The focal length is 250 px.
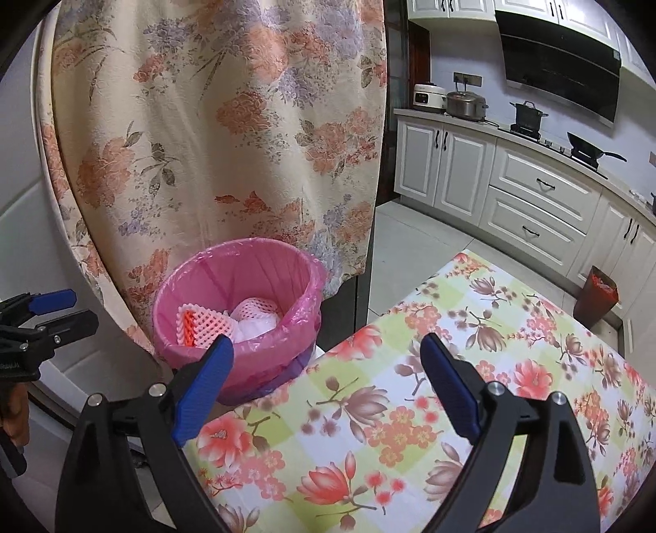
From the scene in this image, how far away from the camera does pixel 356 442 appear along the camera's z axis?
22.6cm

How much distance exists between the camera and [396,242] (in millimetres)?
1571

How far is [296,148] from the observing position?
0.404 m

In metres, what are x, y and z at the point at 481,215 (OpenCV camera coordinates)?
(1.030, -0.360, 1.426)

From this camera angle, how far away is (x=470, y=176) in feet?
4.486

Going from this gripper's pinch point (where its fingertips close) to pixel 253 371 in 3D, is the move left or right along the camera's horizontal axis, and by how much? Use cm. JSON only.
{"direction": "left", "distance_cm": 7.9}

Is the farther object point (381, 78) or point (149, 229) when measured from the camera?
point (381, 78)

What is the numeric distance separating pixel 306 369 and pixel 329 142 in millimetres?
406

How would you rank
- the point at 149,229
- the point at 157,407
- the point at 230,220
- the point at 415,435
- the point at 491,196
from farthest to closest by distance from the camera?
1. the point at 491,196
2. the point at 230,220
3. the point at 149,229
4. the point at 415,435
5. the point at 157,407

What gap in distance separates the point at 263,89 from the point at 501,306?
1.678 feet

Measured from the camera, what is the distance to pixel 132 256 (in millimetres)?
286

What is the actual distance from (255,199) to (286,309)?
203 mm

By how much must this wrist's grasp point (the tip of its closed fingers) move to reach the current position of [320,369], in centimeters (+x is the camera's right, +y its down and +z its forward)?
(-0.9, 8.8, 17.2)

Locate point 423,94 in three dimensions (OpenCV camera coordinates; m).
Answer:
(0.695, -1.257, 1.394)

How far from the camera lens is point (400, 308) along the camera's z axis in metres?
0.371

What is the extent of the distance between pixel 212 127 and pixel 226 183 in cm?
10.0

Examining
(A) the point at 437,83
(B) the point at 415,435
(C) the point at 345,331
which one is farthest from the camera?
(A) the point at 437,83

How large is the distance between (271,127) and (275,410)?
39.0cm

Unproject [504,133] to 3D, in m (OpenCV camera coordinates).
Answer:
(1.025, -0.787, 1.035)

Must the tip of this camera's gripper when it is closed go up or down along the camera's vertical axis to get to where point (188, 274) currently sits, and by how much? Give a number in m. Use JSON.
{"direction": "up", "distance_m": 0.030}

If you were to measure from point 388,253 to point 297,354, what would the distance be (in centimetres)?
129.5

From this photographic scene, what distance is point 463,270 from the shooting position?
1.402 ft

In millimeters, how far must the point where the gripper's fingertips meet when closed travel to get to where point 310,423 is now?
180

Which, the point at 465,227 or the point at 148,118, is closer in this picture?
the point at 148,118

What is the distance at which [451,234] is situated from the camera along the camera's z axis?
63.58 inches

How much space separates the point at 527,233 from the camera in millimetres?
1195

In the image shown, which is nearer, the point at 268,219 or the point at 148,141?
the point at 148,141
